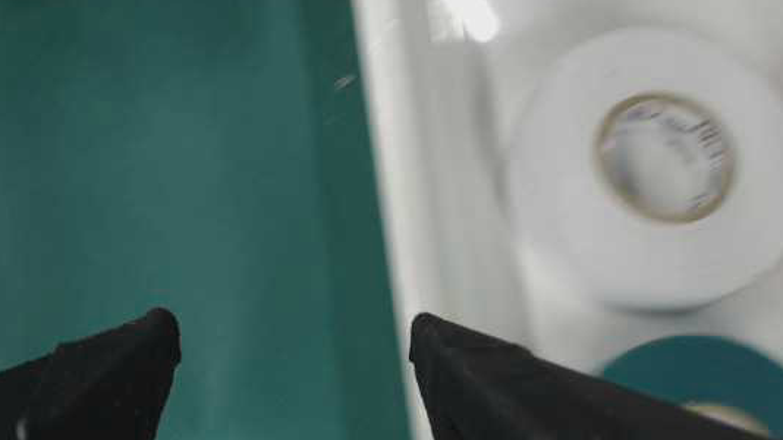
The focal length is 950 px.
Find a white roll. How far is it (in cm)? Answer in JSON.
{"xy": [653, 163], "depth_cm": 26.7}
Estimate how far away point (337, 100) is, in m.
0.269
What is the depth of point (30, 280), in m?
0.252
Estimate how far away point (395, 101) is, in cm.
22.0
